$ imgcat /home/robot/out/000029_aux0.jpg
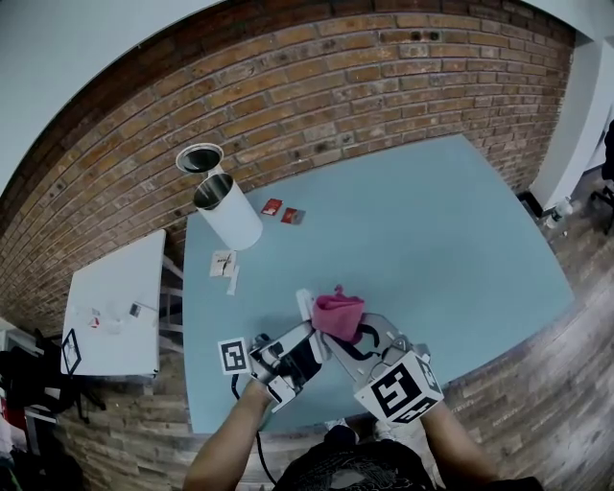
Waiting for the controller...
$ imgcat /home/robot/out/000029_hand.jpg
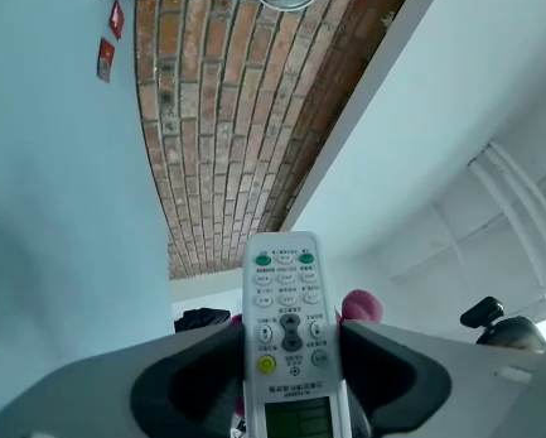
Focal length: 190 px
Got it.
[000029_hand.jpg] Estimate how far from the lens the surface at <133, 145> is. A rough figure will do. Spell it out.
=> forty-four centimetres
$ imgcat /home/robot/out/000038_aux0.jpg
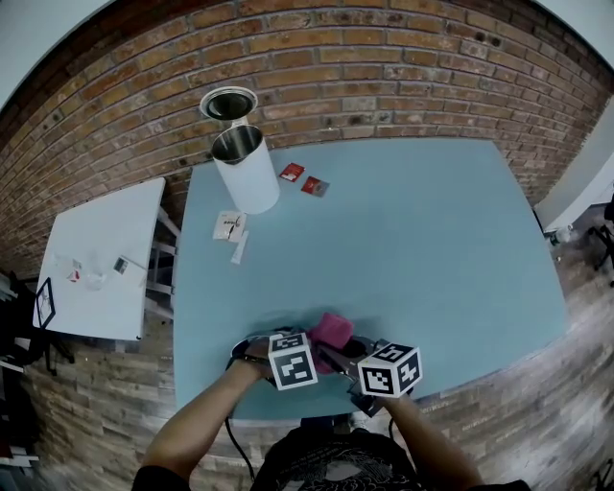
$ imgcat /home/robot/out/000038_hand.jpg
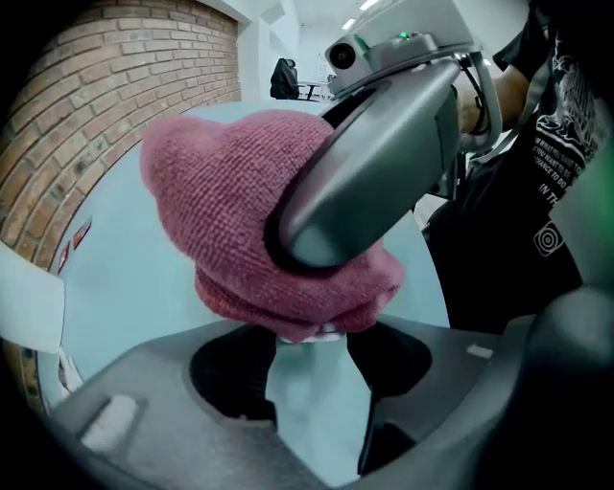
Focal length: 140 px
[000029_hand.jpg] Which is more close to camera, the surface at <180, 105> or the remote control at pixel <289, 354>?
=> the remote control at pixel <289, 354>
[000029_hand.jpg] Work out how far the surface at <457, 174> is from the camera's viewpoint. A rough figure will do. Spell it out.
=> one hundred twenty centimetres
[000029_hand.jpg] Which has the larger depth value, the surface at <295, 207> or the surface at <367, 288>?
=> the surface at <367, 288>
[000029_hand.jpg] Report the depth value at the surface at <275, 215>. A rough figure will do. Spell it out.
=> one hundred sixteen centimetres
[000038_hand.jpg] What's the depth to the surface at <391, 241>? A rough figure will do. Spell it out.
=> fifteen centimetres
